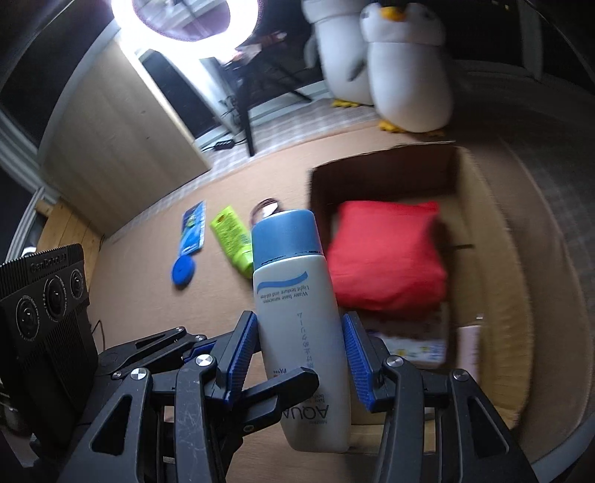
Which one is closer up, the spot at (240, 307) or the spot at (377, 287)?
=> the spot at (377, 287)
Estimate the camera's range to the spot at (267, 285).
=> 4.7 in
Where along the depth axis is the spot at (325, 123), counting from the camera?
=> 14.6 in
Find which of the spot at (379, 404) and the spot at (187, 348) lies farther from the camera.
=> the spot at (187, 348)
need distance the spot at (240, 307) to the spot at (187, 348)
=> 5.9 in
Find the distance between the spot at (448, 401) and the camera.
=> 2.2 in
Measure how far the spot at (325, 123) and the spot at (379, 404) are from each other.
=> 17.0 in
